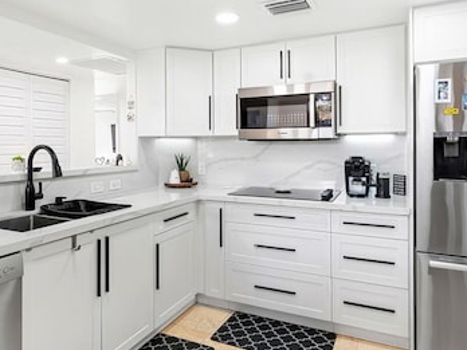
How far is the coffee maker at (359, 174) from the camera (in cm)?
282.8
